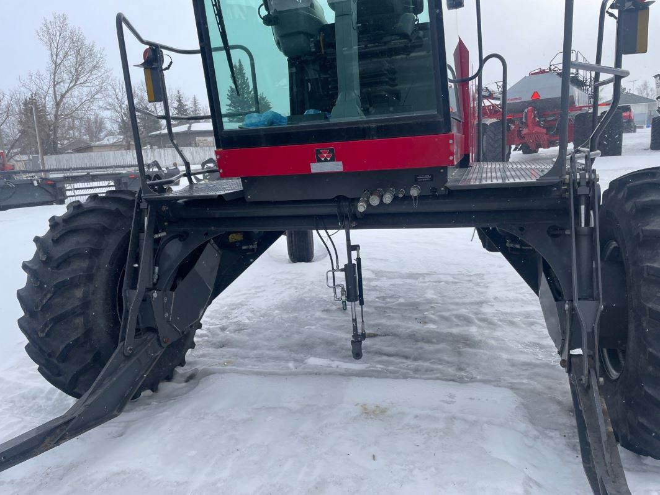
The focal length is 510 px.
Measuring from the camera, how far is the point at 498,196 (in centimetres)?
262

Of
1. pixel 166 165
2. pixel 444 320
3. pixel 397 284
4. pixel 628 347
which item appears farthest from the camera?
pixel 166 165

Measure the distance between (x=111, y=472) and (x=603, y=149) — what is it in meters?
14.8

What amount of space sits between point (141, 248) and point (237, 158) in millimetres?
748

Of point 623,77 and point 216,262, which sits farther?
point 216,262

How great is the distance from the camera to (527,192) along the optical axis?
2.57 m

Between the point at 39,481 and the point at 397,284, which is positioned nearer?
the point at 39,481

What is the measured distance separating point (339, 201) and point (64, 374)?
1788mm

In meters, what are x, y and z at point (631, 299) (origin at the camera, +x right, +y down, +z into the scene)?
(1.36, 0.23, 2.31)

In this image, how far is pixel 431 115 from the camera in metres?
2.58

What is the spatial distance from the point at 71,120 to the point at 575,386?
45592 mm

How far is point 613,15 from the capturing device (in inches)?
98.7

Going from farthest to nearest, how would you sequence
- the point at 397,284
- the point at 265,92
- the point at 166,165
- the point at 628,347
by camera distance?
the point at 166,165 > the point at 397,284 > the point at 265,92 > the point at 628,347

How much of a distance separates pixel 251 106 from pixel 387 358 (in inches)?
77.2

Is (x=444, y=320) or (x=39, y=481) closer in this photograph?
(x=39, y=481)

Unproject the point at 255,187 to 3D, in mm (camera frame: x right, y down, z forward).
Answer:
(-430, -348, 2959)

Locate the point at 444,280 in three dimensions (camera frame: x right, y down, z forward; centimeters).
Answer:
(125, 36, 560)

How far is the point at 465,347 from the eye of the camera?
379cm

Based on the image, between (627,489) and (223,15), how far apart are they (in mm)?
2876

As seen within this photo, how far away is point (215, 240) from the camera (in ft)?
11.1

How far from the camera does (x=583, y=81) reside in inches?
189

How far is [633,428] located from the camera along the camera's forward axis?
2236 mm

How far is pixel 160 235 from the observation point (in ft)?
9.98
